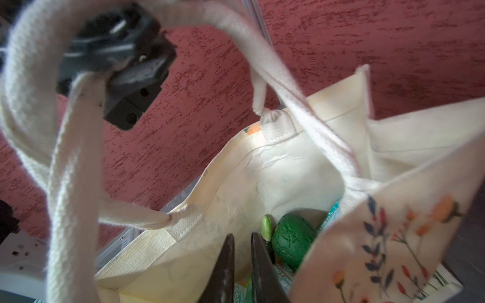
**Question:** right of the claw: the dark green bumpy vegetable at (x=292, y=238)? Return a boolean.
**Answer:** true

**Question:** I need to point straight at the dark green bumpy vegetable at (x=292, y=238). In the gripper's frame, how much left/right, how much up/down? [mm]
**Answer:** 78 millimetres to the right, then 132 millimetres down

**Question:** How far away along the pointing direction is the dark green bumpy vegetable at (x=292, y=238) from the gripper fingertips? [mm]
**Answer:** 100 millimetres

